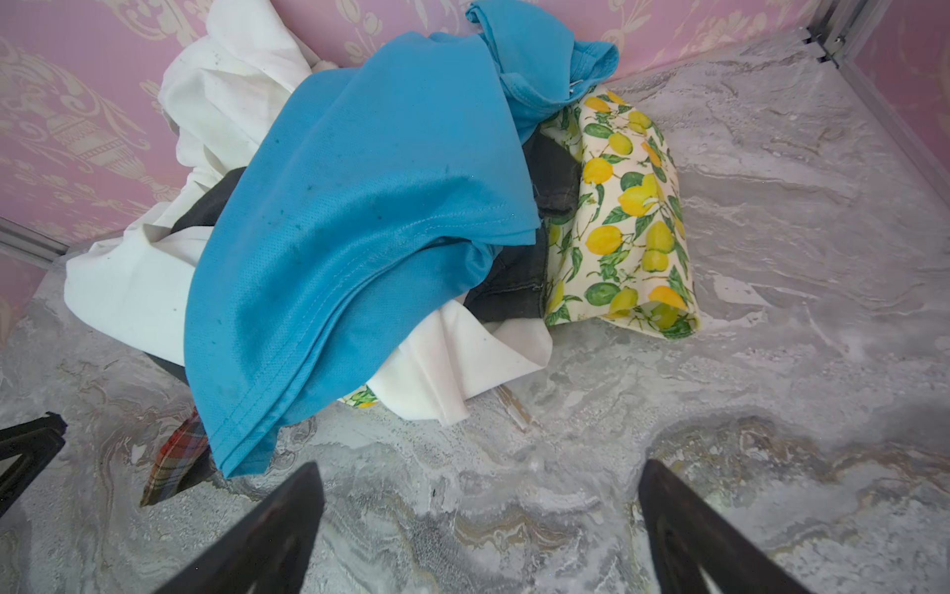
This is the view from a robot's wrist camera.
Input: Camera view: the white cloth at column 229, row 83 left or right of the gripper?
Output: Left.
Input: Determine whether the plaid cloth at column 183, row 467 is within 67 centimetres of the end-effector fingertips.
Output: Yes.
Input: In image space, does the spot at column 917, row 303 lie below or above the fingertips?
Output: Above.
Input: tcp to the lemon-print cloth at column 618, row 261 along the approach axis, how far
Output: 15.4 centimetres.
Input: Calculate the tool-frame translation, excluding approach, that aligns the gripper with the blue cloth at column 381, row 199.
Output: Left by 5.3 centimetres / up by 4.5 centimetres.
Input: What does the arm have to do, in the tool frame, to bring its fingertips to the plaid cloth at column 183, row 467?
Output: Left by 26.0 centimetres / down by 17.8 centimetres / forward by 14.0 centimetres.
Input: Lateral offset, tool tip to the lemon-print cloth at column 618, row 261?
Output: Right by 10.2 centimetres.
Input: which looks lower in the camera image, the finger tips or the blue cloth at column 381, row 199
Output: The finger tips.
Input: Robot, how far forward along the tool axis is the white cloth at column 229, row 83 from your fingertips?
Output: 22.9 centimetres.
